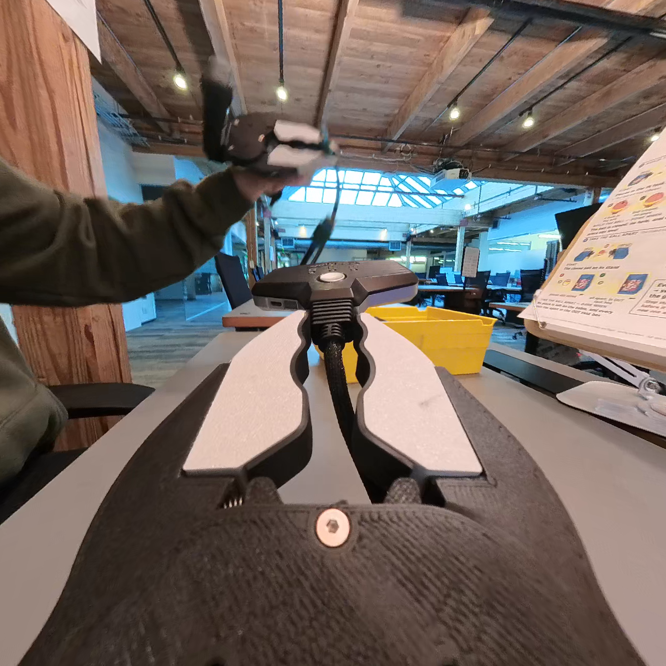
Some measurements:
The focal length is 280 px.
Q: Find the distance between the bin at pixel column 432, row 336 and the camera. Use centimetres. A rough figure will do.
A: 46 cm.
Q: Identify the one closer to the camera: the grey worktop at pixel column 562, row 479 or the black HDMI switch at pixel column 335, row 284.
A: It's the black HDMI switch.
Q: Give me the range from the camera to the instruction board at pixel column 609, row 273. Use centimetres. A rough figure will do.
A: Roughly 37 cm from the viewpoint.
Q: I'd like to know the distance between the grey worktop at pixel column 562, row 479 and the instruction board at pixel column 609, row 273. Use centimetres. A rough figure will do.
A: About 29 cm apart.
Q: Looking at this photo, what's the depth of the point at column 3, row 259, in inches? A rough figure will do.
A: Depth: 14 in.
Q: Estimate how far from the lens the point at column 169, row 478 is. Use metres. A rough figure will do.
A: It's roughly 0.06 m from the lens.
